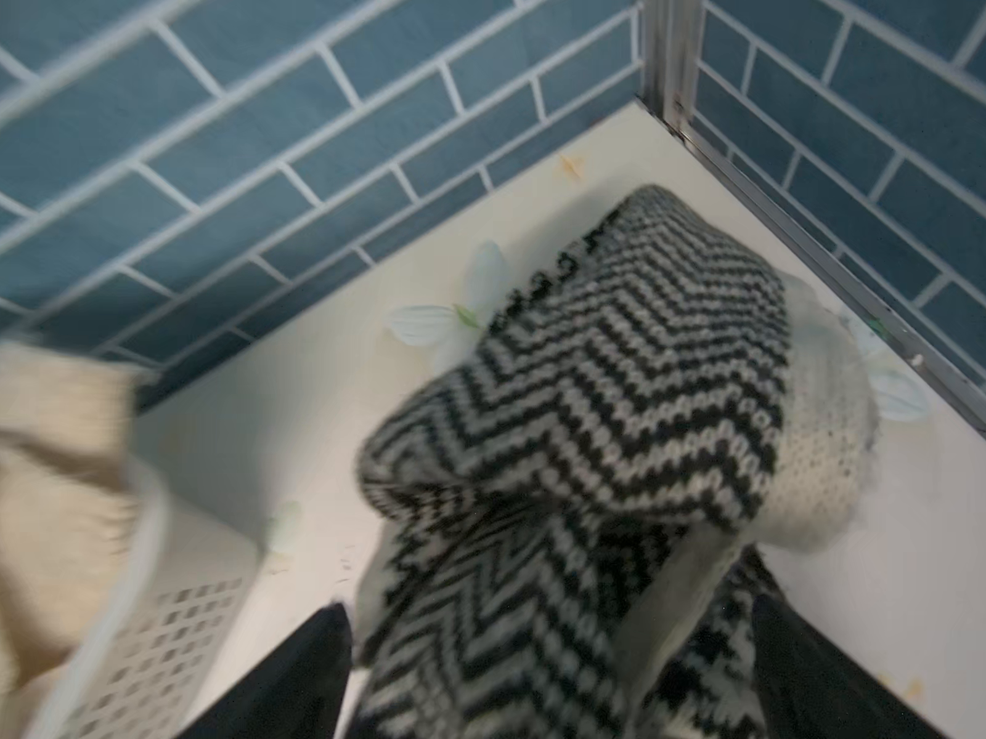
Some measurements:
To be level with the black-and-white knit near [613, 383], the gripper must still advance 32 mm.
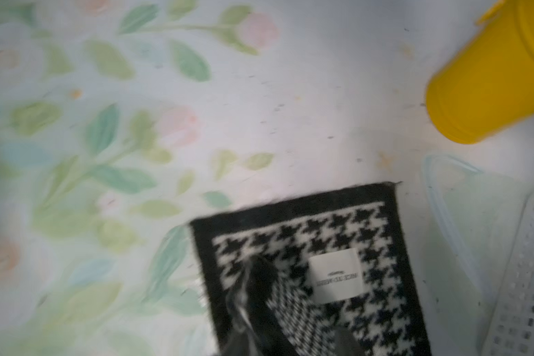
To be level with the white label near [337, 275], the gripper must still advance 107 mm.
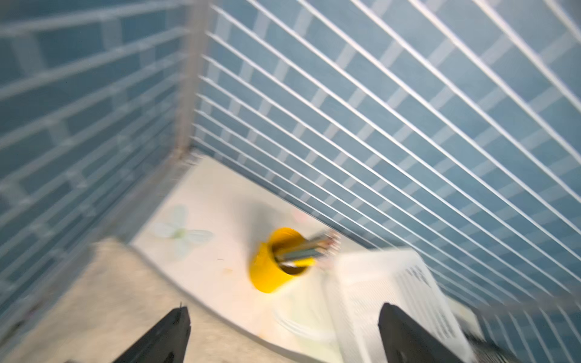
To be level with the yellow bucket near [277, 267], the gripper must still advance 203 mm.
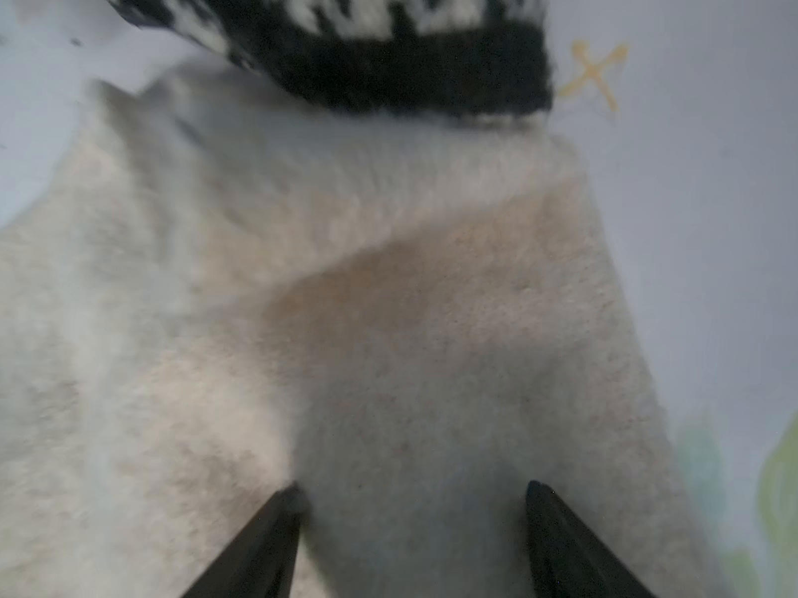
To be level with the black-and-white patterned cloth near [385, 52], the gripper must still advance 34 mm.
